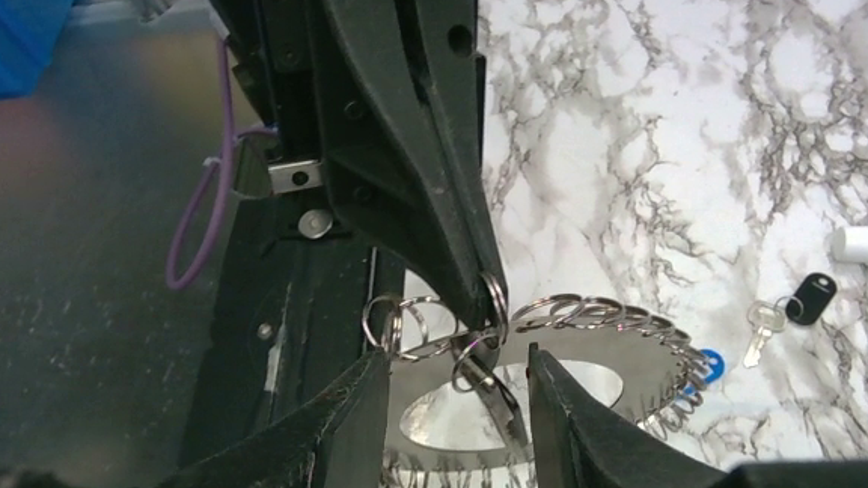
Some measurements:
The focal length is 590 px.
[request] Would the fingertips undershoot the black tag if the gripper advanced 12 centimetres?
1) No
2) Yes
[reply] 2
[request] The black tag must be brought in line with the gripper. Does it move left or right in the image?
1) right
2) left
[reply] 2
